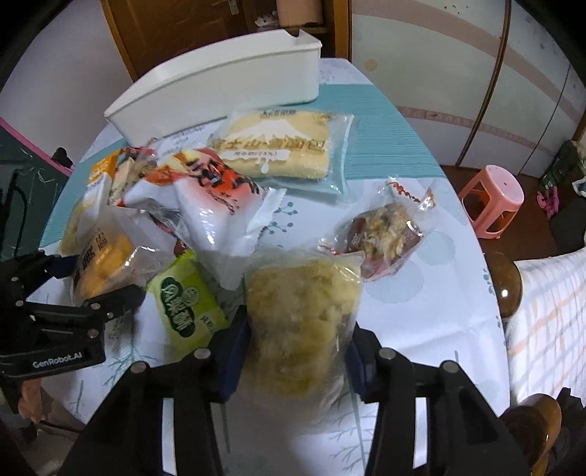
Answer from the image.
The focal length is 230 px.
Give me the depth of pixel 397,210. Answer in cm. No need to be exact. 13 cm
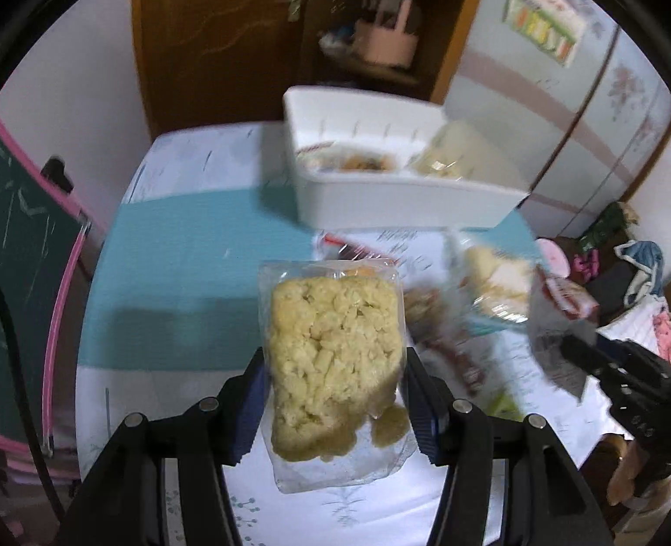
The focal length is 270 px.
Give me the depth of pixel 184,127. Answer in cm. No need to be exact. 118 cm
